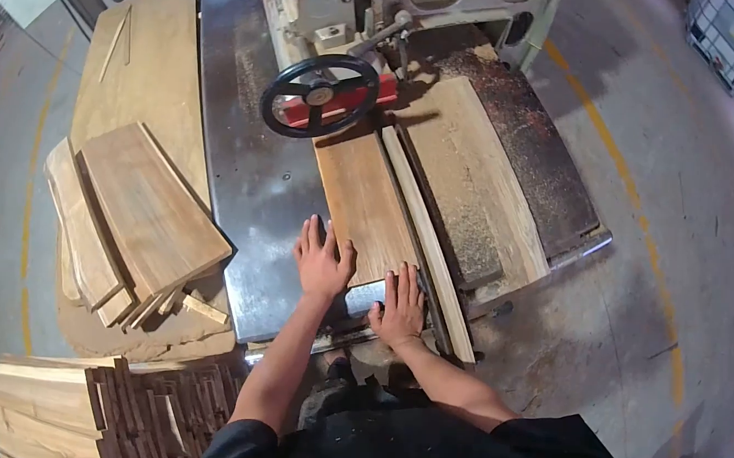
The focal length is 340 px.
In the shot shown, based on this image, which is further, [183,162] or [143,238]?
[183,162]

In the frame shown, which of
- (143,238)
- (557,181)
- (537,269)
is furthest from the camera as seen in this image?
(557,181)

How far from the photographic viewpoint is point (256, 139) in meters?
0.77

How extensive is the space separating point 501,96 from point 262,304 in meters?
0.78

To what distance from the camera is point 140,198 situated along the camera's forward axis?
2.143 ft

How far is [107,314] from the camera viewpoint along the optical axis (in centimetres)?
55.4

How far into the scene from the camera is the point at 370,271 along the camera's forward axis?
67.0cm

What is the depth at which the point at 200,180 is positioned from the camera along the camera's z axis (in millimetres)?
756

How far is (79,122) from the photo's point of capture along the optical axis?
2.635 ft

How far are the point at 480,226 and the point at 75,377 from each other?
89.5 cm

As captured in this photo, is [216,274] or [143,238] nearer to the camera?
[143,238]

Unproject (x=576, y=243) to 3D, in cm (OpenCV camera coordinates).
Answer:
(52.5, 5.0, 72.7)

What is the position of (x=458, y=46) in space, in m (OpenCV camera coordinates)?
(0.284, -0.526, 0.866)

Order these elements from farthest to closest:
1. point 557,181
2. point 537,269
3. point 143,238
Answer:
1. point 557,181
2. point 537,269
3. point 143,238

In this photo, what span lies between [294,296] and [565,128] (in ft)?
5.89

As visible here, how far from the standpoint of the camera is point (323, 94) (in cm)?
57.6

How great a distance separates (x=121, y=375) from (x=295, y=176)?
0.60 m

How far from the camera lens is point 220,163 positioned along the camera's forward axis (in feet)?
2.47

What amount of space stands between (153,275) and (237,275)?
7.24 inches

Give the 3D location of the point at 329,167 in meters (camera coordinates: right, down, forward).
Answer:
(-0.080, -0.132, 0.722)

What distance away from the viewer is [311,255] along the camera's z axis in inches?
25.94

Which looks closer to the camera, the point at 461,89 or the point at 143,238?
the point at 143,238

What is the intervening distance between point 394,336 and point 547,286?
1.18 metres
